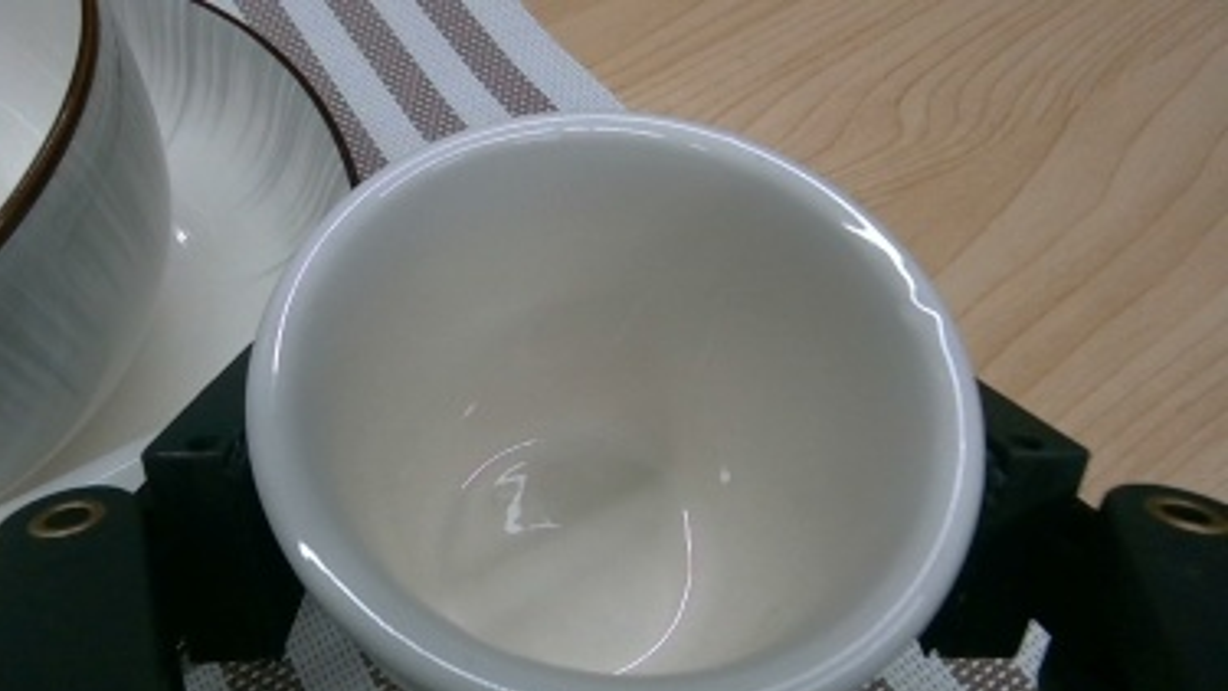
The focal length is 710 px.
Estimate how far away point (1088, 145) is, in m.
0.19
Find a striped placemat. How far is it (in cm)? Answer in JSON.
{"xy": [424, 70], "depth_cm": 19.4}
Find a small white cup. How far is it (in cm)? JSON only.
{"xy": [617, 420], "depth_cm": 12.7}
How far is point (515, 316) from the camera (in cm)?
10.9
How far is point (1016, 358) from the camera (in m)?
0.16
